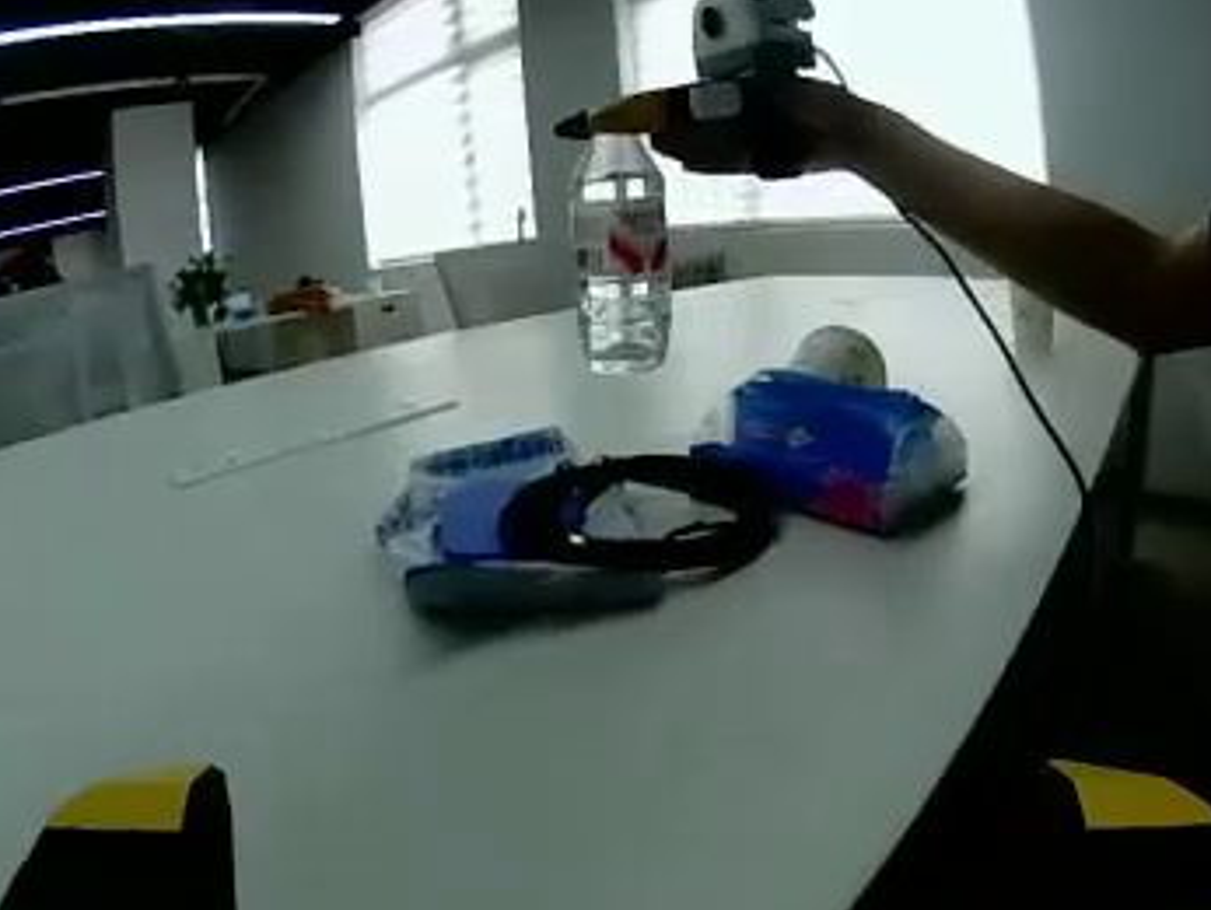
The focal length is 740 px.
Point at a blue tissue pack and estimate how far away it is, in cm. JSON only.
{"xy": [841, 449], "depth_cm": 36.6}
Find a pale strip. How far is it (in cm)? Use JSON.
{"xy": [295, 446], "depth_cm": 60.8}
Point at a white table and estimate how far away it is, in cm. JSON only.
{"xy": [243, 701], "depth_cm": 23.2}
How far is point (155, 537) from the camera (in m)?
0.40
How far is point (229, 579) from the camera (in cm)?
34.1
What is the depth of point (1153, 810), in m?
0.07
